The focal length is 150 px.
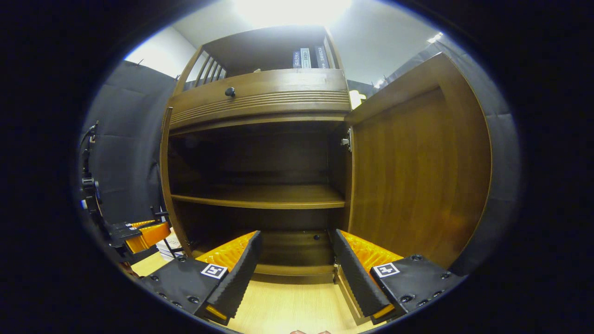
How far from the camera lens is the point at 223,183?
687 millimetres

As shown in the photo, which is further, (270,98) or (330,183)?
(330,183)

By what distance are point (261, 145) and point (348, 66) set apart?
1.261 meters

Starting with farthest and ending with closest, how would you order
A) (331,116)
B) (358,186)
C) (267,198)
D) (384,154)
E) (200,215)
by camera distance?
(200,215), (267,198), (331,116), (358,186), (384,154)

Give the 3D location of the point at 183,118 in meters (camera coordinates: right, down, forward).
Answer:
(-0.324, -0.167, 0.301)

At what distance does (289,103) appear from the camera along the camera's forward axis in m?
0.297

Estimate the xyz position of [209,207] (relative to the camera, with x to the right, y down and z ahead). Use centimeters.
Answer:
(-42.5, 19.8, 60.6)

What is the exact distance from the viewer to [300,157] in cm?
67.7

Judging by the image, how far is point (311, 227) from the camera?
70.4 cm

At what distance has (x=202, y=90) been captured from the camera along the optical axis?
0.298 metres

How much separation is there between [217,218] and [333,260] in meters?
0.603

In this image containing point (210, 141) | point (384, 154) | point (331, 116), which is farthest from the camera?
point (210, 141)

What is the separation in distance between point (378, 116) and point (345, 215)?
260 millimetres

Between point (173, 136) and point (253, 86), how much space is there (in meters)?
0.303

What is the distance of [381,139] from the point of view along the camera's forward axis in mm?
186

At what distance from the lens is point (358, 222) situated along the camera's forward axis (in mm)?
263

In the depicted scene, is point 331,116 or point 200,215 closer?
point 331,116

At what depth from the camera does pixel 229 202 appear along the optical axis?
0.352 metres

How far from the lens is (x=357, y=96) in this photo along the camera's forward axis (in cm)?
101.4

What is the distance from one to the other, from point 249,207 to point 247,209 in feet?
1.322

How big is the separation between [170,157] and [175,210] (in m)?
0.208

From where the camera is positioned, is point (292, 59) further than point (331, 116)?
Yes

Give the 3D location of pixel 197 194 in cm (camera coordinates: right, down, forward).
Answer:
(-33.3, 8.8, 41.0)
